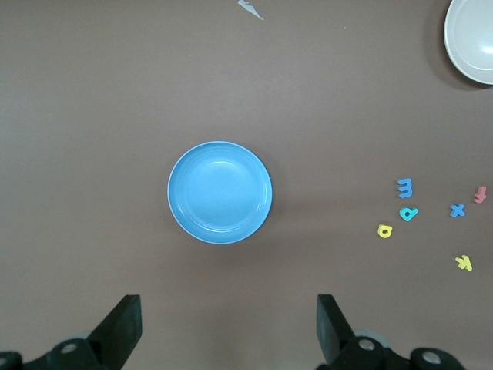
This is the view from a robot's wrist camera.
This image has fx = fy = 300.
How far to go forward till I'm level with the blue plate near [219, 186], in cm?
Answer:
42.0 cm.
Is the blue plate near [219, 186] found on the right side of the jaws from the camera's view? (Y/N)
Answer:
N.
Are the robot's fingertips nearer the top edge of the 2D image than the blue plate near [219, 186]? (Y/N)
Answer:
N.
